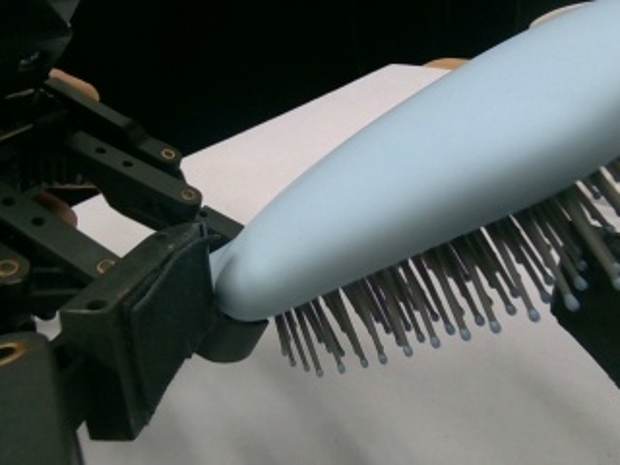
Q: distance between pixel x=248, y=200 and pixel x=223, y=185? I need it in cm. 4.8 cm
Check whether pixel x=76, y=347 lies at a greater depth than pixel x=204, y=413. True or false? false
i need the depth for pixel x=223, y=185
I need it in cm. 39.5 cm
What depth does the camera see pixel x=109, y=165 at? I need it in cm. 14.9 cm
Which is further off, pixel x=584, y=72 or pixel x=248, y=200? pixel x=248, y=200
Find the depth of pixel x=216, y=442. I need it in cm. 18.3 cm
